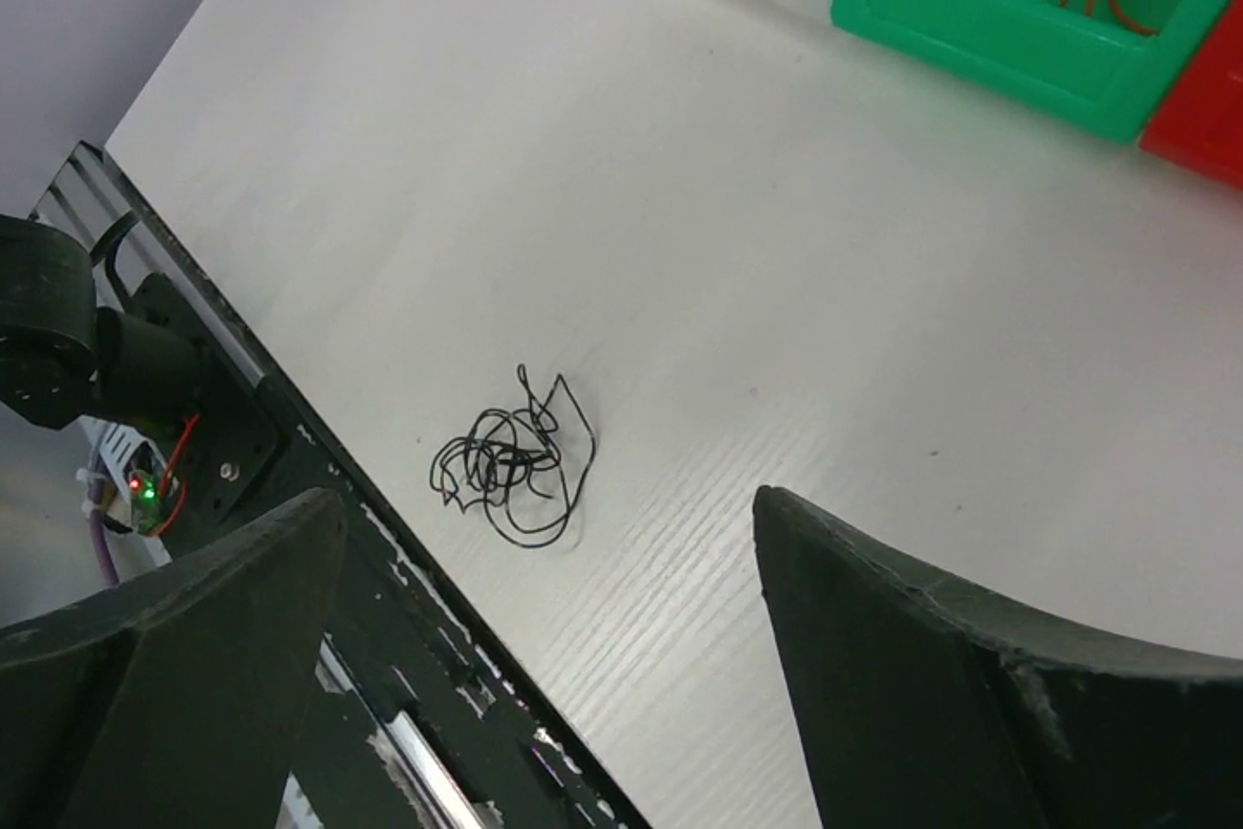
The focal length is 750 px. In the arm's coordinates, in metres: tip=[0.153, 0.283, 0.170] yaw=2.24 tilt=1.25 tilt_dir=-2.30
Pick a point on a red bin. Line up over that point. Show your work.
Red bin: at (1217, 128)
Spot straight below the gripper: (742, 576)
Error right in the image ≈ 0.159 m
Error up in the image ≈ 0.118 m
Image right, in the arm's axes = (cos(yaw), sin(yaw)) = (cos(2.24), sin(2.24)) = (-0.620, 0.784)
Image up, in the arm's axes = (-sin(yaw), cos(yaw)) = (-0.784, -0.620)
Move = error right · image right + error up · image up = 0.159 · (-0.620, 0.784) + 0.118 · (-0.784, -0.620) = (-0.191, 0.051) m
Target = tip + move = (0.153, 0.283) + (-0.191, 0.051) = (-0.038, 0.334) m
Length of the move = √((-0.191)² + 0.051²) = 0.198 m
Already lined up (within 0.02 m)? 0.198 ≥ 0.02, so no
